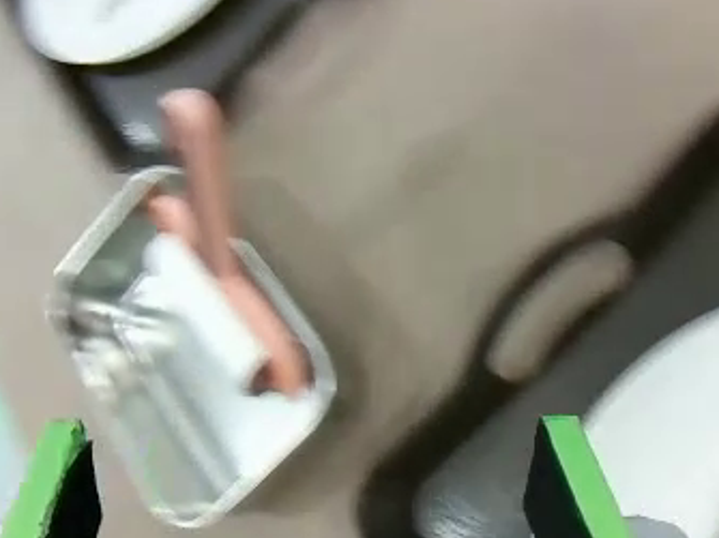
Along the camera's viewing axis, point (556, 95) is 0.402 m out.
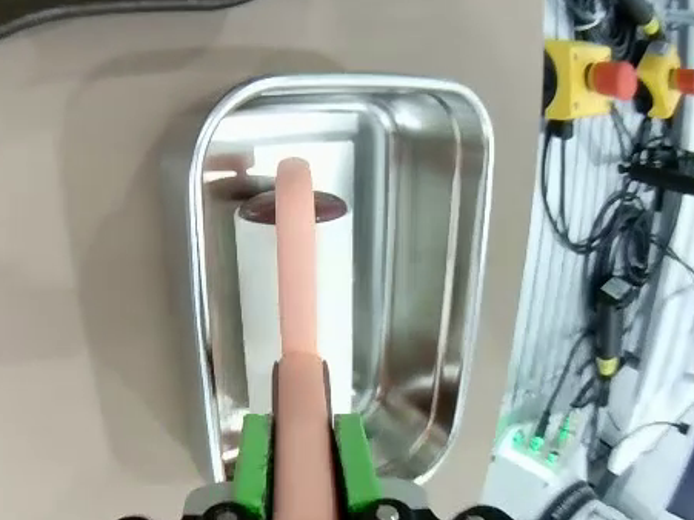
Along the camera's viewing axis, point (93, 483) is 0.214 m out.
